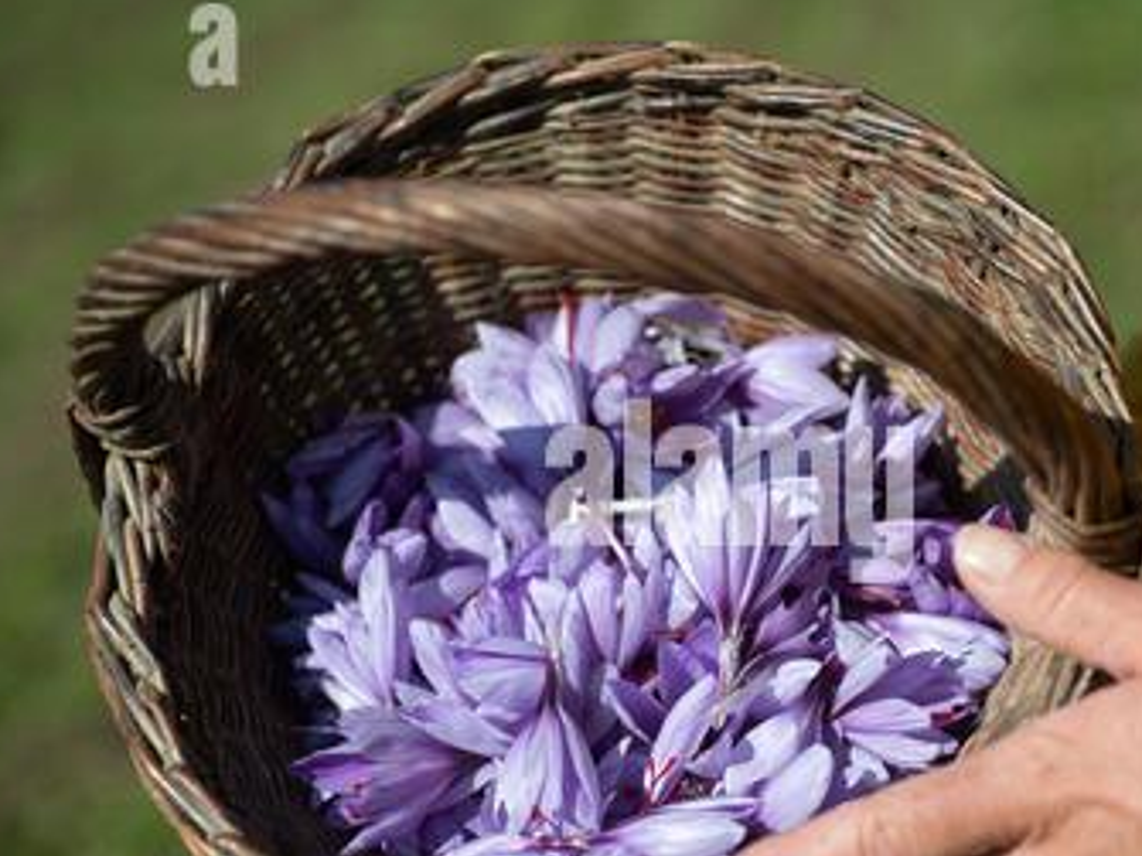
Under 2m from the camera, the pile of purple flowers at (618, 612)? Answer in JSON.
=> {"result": true}
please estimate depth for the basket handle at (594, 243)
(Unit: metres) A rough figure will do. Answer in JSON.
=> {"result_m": 0.67}
